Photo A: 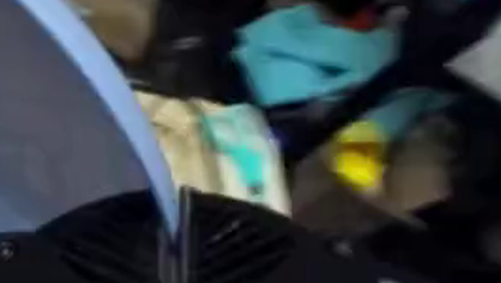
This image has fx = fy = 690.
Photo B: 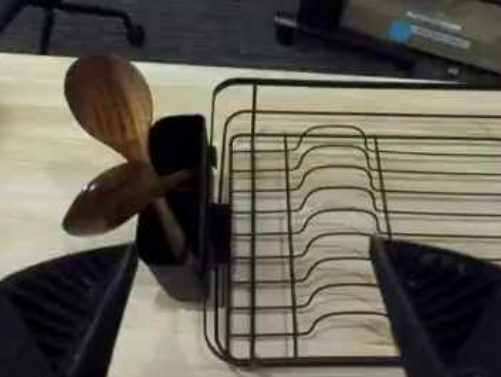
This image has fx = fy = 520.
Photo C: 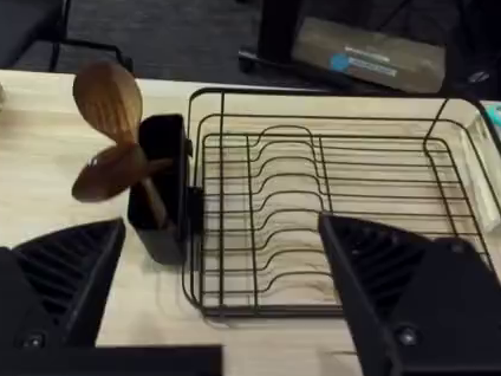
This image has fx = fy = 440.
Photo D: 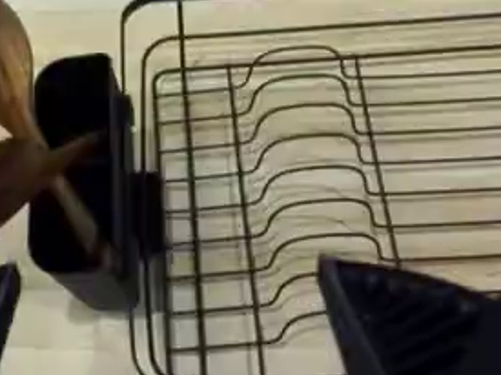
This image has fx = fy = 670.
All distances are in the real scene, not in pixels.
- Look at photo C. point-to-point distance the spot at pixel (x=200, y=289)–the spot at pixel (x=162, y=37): 183.4 cm.
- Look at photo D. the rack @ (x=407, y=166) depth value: 55.9 cm.
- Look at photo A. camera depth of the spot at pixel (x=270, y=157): 71.0 cm.
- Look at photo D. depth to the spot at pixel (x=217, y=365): 47.9 cm.
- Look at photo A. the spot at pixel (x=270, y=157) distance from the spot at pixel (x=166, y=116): 11.9 cm.
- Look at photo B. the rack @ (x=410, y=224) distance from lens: 57.8 cm.
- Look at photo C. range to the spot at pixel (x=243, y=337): 50.1 cm.
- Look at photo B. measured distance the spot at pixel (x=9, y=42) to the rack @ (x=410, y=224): 181.5 cm.
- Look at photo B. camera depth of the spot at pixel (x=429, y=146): 63.8 cm.
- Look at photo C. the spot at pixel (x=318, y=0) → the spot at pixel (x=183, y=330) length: 219.4 cm.
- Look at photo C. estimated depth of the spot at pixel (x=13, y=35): 135.6 cm.
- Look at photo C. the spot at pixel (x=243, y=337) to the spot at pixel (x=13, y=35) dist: 132.6 cm.
